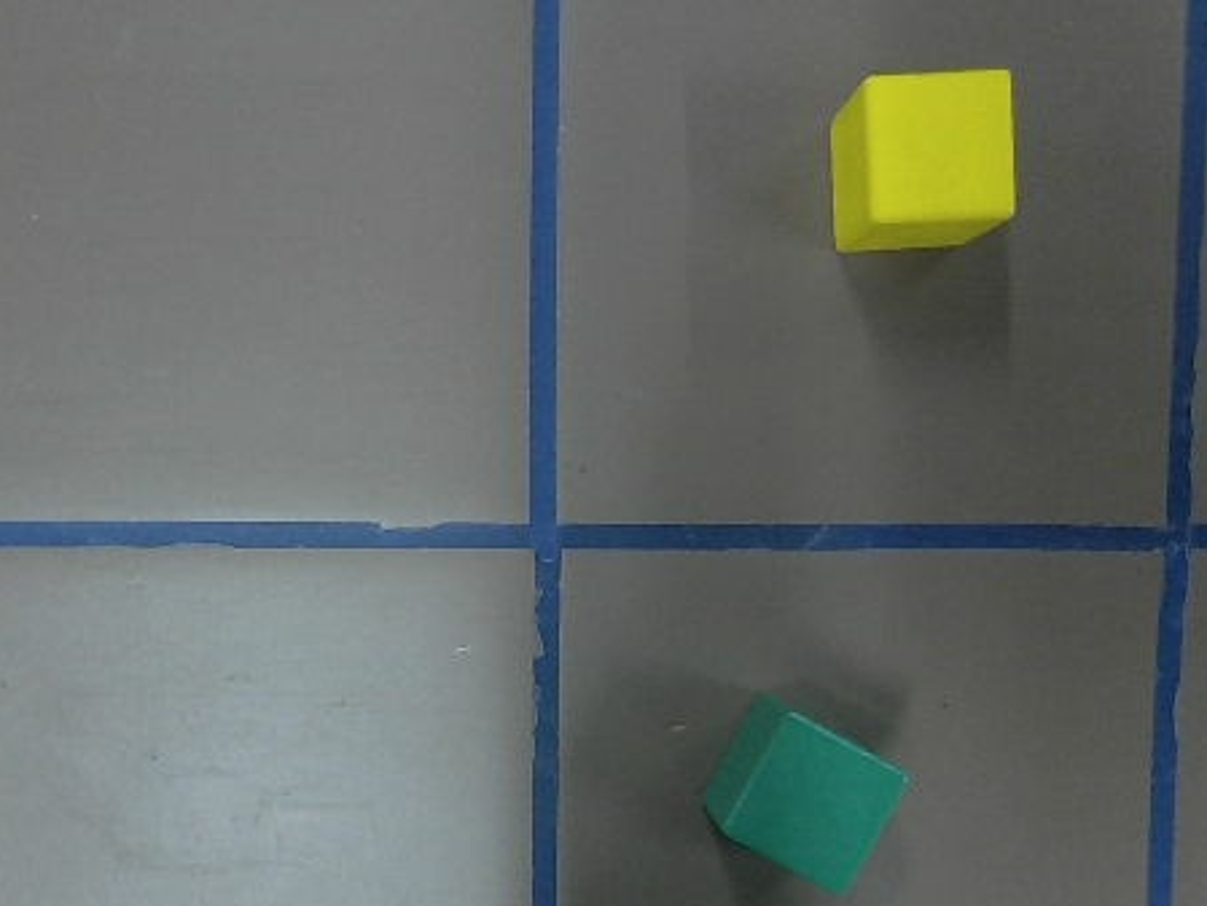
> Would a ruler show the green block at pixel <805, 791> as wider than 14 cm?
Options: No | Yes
No
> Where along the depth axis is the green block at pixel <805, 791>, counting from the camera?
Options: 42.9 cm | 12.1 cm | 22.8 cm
42.9 cm
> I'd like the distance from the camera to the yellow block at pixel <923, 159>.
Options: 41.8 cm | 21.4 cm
41.8 cm
